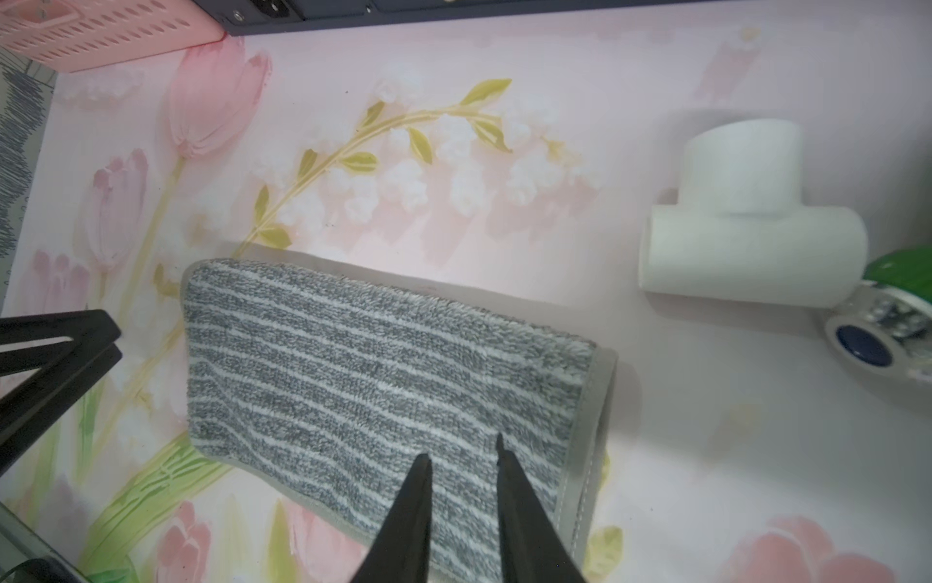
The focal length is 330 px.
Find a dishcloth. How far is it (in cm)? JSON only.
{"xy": [344, 375], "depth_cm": 18.7}
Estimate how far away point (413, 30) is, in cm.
21.0
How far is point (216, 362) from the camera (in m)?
0.208
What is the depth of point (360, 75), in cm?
22.0
